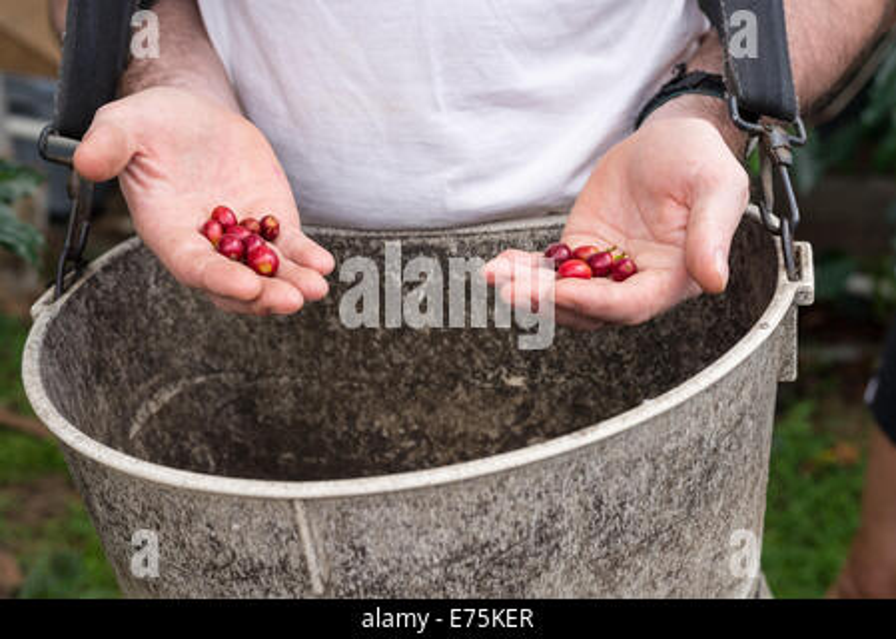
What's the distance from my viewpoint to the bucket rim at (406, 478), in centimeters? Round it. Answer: The camera is 77 cm from the bucket rim at (406, 478).
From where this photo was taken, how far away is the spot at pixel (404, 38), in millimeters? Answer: I'd estimate 995 mm.
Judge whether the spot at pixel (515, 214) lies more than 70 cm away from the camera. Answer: yes
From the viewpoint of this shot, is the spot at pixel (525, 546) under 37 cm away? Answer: no
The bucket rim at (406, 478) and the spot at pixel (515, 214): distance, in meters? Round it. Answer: I get 0.32 m.
